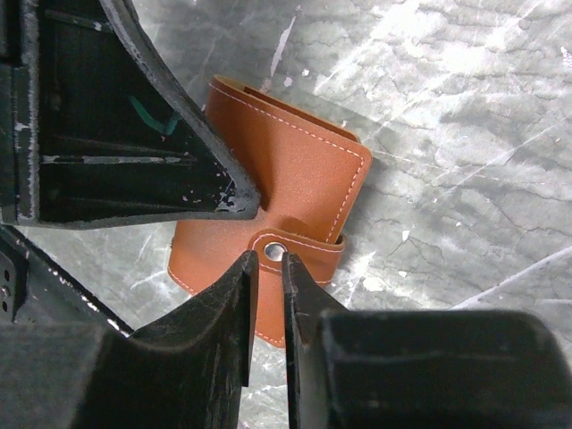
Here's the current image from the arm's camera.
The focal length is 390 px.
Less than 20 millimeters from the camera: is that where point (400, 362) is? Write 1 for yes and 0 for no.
0
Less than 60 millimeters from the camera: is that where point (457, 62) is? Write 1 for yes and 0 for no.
0
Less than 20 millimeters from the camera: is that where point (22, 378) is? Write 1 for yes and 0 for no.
0
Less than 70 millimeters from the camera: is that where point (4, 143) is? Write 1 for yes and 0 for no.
0
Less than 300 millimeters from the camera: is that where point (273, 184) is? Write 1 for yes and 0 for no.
1
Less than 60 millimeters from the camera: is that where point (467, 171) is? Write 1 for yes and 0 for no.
0
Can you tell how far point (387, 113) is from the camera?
152 millimeters or so.
